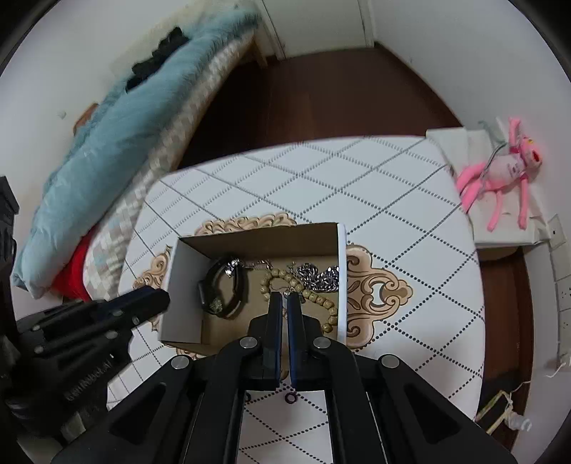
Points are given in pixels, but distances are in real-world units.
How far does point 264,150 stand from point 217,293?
239 millimetres

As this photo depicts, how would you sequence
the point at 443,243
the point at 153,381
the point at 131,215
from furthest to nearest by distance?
the point at 131,215 → the point at 443,243 → the point at 153,381

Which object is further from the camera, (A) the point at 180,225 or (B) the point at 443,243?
(A) the point at 180,225

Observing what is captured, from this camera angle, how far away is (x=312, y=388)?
0.070m

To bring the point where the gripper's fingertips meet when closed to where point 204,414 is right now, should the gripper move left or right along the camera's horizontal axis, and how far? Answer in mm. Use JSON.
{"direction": "left", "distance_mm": 24}

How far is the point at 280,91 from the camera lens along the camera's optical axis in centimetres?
124.5

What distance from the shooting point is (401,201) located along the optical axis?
0.244 metres

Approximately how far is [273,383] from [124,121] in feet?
2.026

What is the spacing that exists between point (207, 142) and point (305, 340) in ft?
4.527

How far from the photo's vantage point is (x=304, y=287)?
23.2 cm

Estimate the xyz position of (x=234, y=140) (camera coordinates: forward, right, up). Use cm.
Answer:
(112.9, -27.8, 57.5)

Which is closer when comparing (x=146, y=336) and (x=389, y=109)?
(x=146, y=336)

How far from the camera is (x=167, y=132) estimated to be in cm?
51.8

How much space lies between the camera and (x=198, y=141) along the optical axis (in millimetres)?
1242

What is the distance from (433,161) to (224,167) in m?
0.340

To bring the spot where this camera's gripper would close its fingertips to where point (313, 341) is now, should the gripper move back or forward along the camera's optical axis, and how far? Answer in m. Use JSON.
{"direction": "back", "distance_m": 0.045}

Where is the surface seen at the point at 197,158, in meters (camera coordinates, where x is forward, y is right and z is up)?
(1.167, -0.512, 0.500)

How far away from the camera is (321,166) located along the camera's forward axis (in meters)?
0.299

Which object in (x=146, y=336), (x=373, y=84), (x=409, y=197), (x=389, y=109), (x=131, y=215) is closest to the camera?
(x=409, y=197)

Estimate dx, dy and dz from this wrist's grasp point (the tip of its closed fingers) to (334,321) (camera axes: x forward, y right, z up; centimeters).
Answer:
(7.8, 4.9, -4.2)

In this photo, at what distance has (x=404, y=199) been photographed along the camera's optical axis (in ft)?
0.799

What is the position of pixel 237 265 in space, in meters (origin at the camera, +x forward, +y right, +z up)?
(0.253, -0.054, -0.027)

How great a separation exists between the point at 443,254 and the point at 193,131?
2.446 ft

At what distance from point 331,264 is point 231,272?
121mm

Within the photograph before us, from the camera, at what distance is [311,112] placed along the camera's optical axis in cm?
105.8

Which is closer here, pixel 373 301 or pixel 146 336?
pixel 373 301

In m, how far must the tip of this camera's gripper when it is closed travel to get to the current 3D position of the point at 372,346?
0.129
